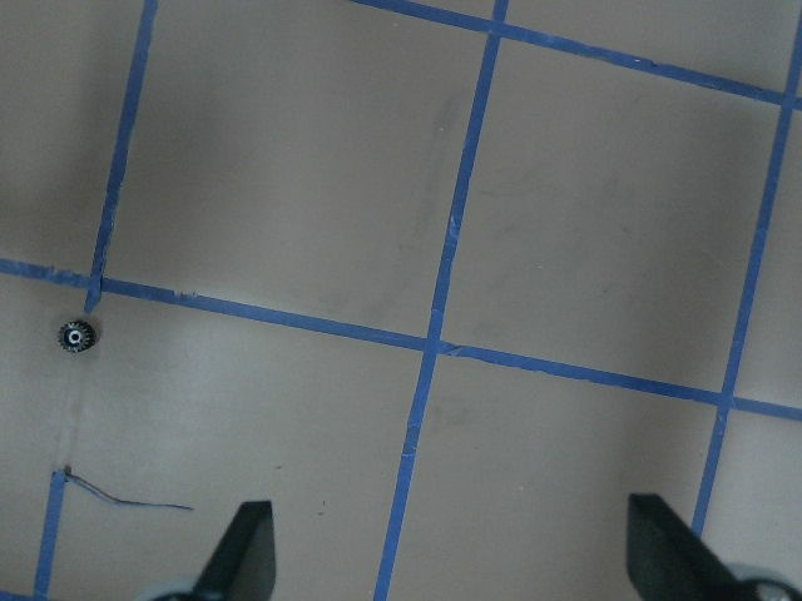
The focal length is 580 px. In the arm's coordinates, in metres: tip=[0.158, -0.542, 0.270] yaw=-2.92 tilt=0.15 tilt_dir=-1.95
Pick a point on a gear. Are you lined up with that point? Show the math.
Gear: pixel (77, 334)
Where the gripper would land: (389, 382)
Gap right in the image ≈ -0.222 m
Gap up in the image ≈ 0.042 m
Image right, in the arm's axes = (cos(yaw), sin(yaw)) = (cos(-2.92), sin(-2.92)) = (-0.976, -0.220)
Image up, in the arm's axes = (-sin(yaw), cos(yaw)) = (0.220, -0.976)
Move = gap right × image right + gap up × image up = -0.222 × (-0.976, -0.220) + 0.042 × (0.220, -0.976) = (0.226, 0.008) m
Goal = tip + move = (0.158, -0.542) + (0.226, 0.008) = (0.384, -0.534) m
Length of the move = √(0.226² + 0.008²) = 0.226 m
Lined up (within 0.02 m)? 0.226 ≥ 0.02, so no
